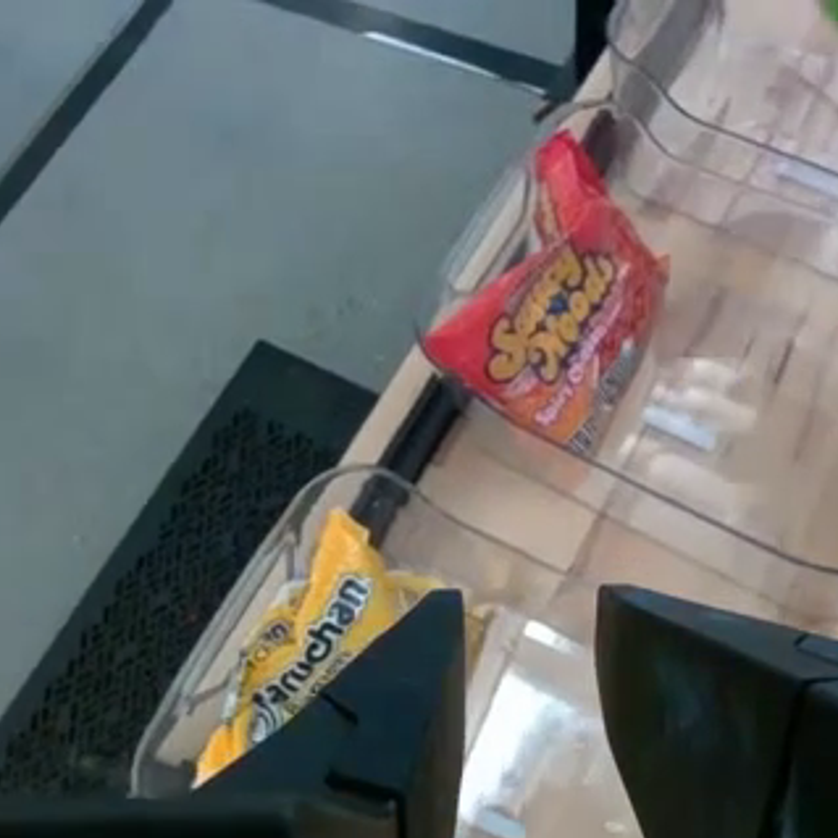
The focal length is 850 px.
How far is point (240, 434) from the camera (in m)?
0.81
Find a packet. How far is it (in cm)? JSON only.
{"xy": [542, 337], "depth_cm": 42.0}
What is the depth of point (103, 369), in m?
1.53
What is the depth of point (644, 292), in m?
0.46
